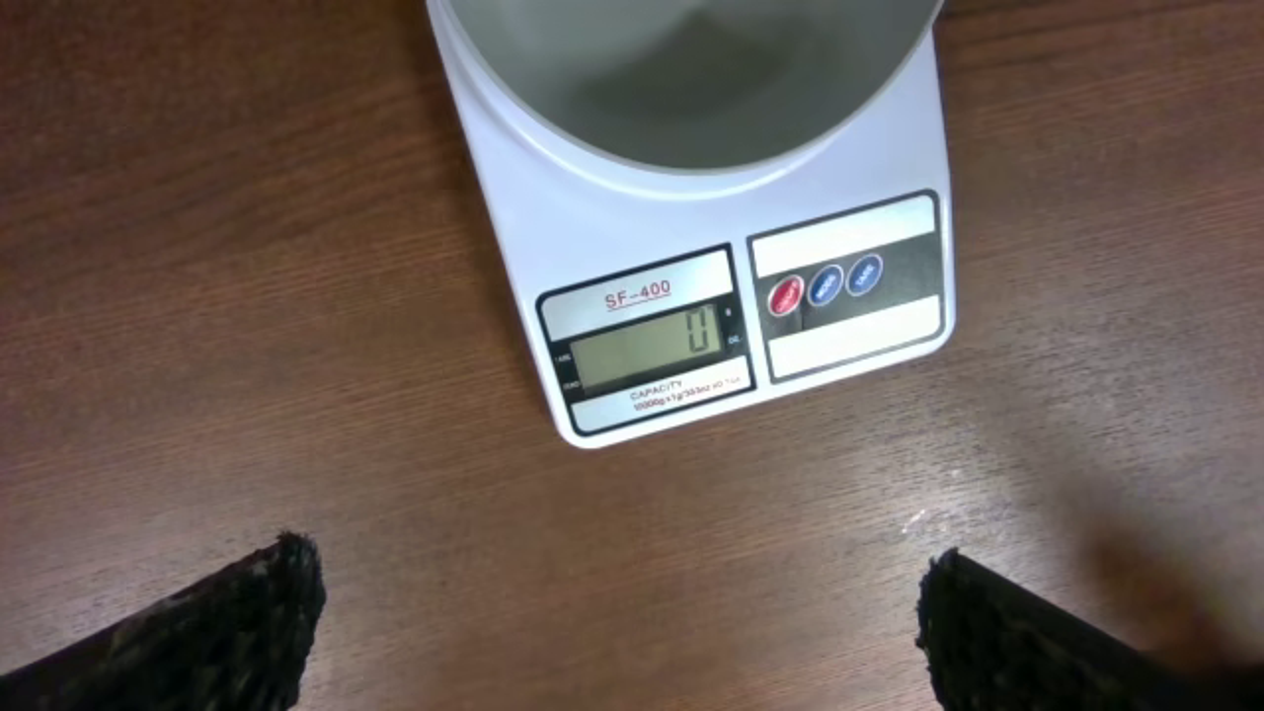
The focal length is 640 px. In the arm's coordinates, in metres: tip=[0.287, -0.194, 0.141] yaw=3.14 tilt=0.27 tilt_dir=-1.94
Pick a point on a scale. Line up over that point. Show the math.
Scale: at (725, 287)
Where the gripper would land: (592, 376)
Error right in the image ≈ 0.045 m
Error up in the image ≈ 0.032 m
Image right, in the arm's axes = (cos(yaw), sin(yaw)) = (cos(3.14), sin(3.14)) = (-1.000, 0.002)
Image up, in the arm's axes = (-sin(yaw), cos(yaw)) = (-0.002, -1.000)
Move = error right × image right + error up × image up = 0.045 × (-1.000, 0.002) + 0.032 × (-0.002, -1.000) = (-0.045, -0.032) m
Goal = tip + move = (0.287, -0.194) + (-0.045, -0.032) = (0.242, -0.226) m
Length of the move = √((-0.045)² + (-0.032)²) = 0.055 m
Already lined up (within 0.02 m)? 0.055 ≥ 0.02, so no
